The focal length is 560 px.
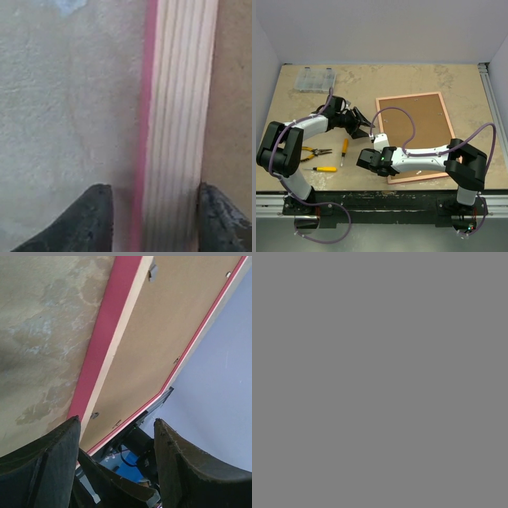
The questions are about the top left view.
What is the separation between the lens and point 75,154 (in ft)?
0.519

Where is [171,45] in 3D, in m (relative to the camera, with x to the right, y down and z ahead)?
(0.012, -0.021, 0.144)

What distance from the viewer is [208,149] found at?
154 millimetres

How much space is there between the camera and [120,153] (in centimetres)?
15.9

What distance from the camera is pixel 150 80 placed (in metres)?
0.146

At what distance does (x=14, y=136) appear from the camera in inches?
6.11

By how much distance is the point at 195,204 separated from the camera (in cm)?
15.7

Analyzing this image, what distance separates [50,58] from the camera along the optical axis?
0.490 feet

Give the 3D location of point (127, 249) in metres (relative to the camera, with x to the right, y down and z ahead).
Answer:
(0.001, 0.037, 0.169)

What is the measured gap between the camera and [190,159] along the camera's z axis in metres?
0.152

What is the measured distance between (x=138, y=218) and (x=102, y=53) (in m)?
0.047

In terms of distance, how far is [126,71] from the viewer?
152 mm

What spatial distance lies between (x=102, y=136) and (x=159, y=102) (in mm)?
20

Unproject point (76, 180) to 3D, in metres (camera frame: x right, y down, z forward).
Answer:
(-0.014, 0.015, 0.161)
